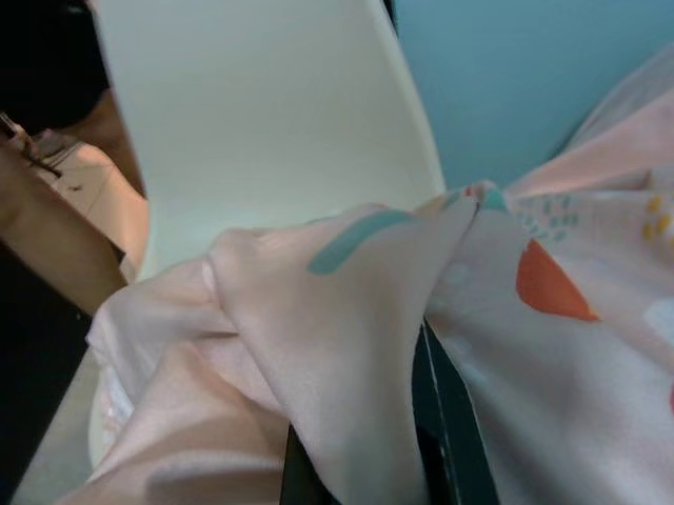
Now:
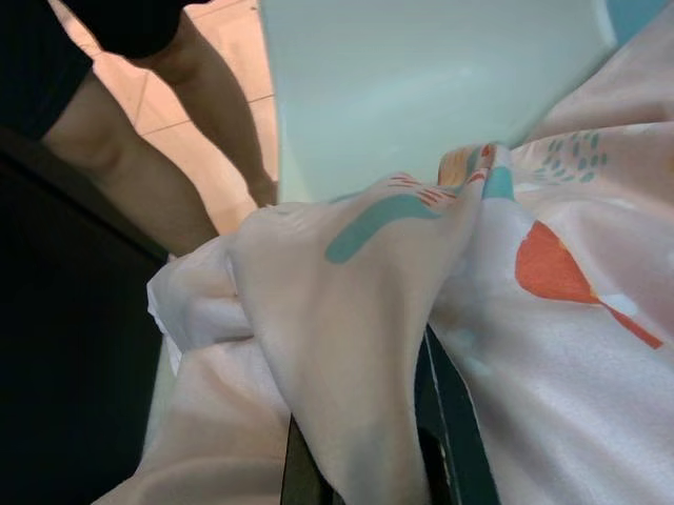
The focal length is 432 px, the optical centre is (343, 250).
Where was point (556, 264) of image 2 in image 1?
moved
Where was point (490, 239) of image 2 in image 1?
moved
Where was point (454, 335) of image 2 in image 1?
moved
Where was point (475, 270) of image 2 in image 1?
moved
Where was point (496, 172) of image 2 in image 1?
moved
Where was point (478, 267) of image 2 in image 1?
moved
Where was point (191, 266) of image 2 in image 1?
moved
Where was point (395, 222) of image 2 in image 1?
moved
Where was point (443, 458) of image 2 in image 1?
on the gripper
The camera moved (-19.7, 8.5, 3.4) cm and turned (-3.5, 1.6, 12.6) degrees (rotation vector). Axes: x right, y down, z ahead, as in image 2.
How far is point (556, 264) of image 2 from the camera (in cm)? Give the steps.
In image 1: it moved, so can't triangulate
Depth ≈ 9.2 cm
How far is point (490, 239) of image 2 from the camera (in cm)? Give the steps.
In image 1: it moved, so can't triangulate
Depth ≈ 9.5 cm
